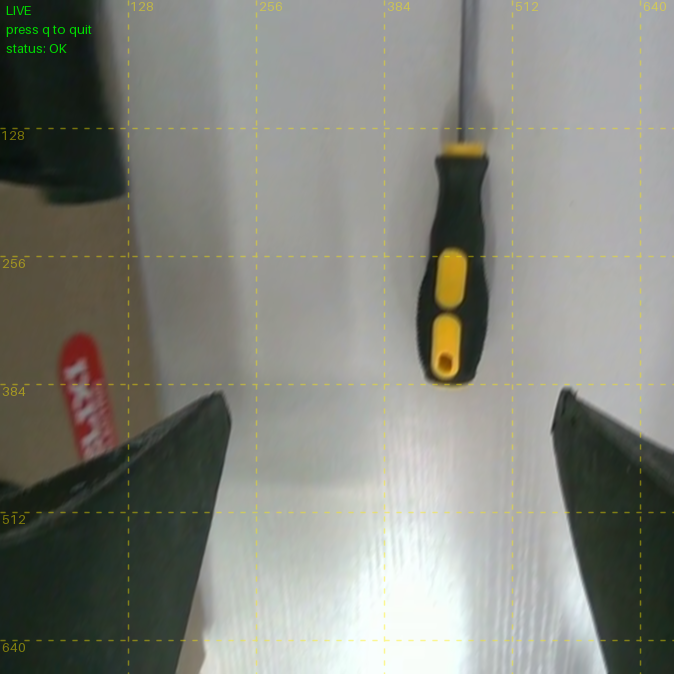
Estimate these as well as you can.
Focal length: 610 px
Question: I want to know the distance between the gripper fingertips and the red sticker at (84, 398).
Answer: 15.2 cm in a straight line.

